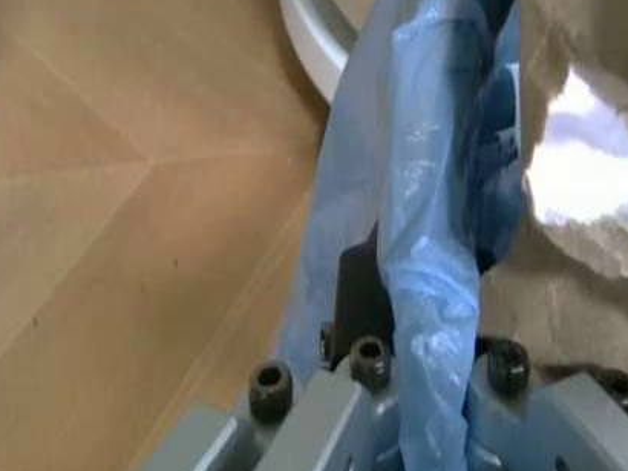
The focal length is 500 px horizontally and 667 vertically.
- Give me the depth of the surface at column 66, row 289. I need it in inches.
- 18.9 inches
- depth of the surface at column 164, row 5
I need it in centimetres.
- 59.6 centimetres
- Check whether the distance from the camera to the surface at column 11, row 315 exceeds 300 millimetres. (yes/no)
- yes
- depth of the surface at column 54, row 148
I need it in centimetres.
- 52.8 centimetres
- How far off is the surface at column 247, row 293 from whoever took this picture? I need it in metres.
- 0.486 metres
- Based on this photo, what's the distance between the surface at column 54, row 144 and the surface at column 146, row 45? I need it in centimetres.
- 12.6 centimetres
